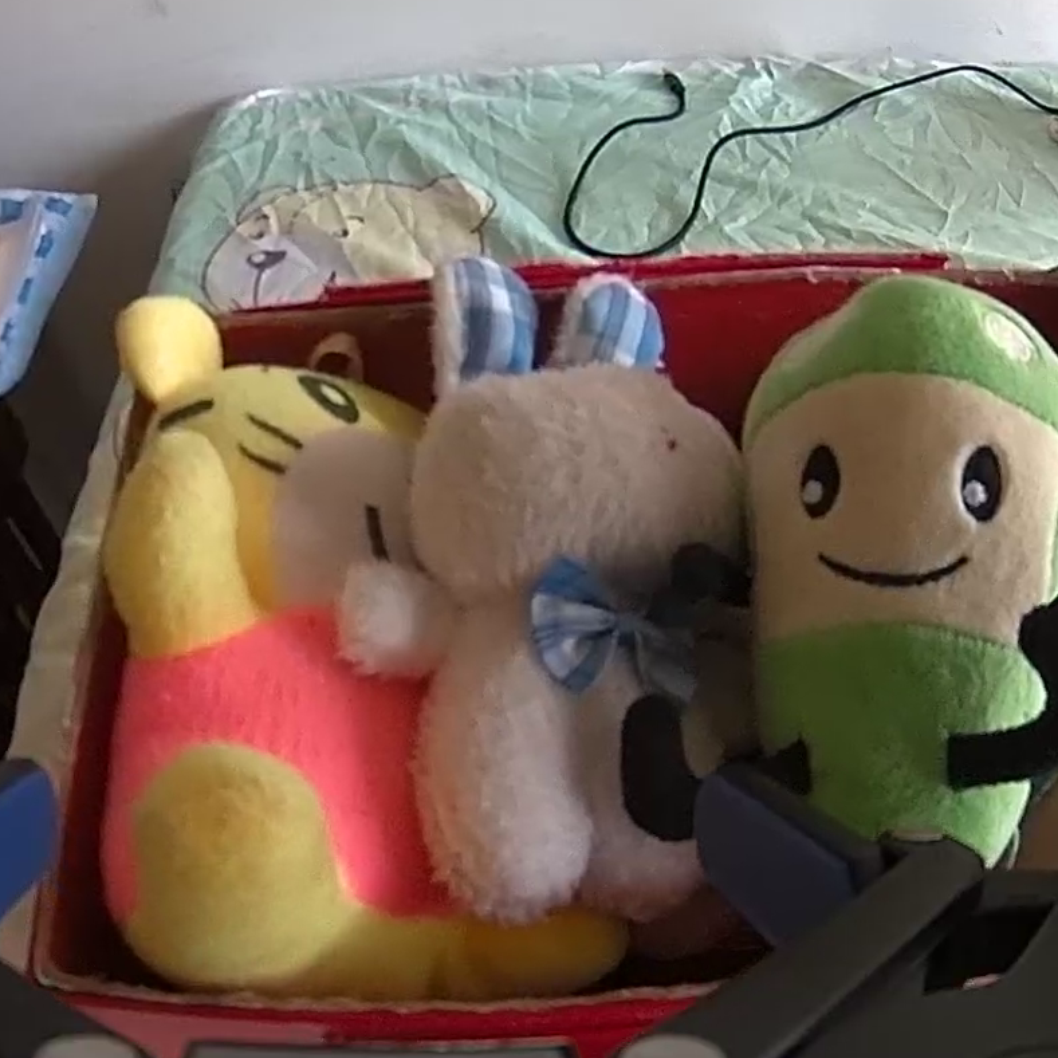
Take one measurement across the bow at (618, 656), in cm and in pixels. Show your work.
True size ≈ 3.7 cm
Edge pixels: (530, 598), (686, 700)
Size in pixels = √((686 - 530)² + (700 - 598)²) = 186 px
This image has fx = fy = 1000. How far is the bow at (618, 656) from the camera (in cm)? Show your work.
Depth = focal length · true size / size in pixels = 1000 · 3.7 / 186 = 19.9 cm
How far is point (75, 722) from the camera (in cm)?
19.6
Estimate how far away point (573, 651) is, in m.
0.188
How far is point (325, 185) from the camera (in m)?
0.538
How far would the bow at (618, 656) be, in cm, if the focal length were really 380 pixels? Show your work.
Depth = focal length · true size / size in pixels = 380 · 3.7 / 186 = 7.6 cm
